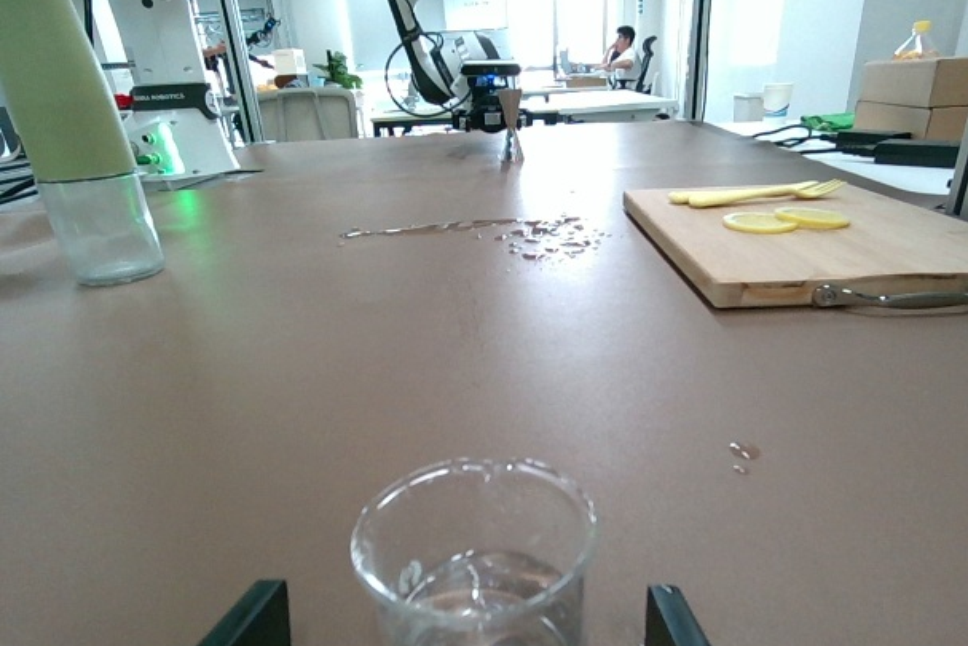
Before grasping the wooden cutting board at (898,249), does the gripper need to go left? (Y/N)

N

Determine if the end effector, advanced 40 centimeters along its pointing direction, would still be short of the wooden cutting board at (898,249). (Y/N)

N

